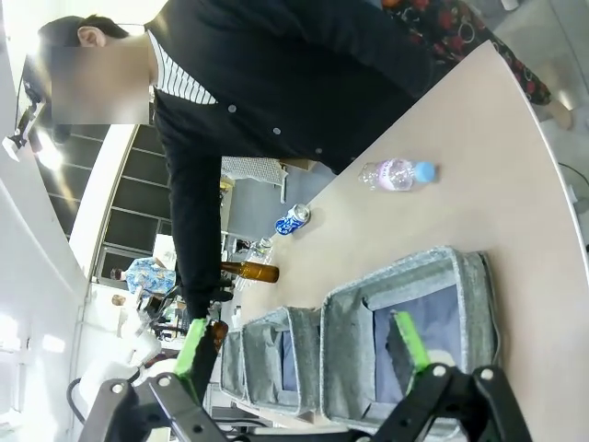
The distance between the lens and the surface at (251,301) is 1186 mm.
The distance between the lens and the surface at (533,382) is 266 mm.
The distance between the lens and the surface at (99,326) is 4916 mm.
The distance between the lens and the surface at (410,44) is 504 mm.
The distance between the lens and the surface at (195,257) is 832 mm.
The distance between the lens and the surface at (29,261) is 2626 mm.
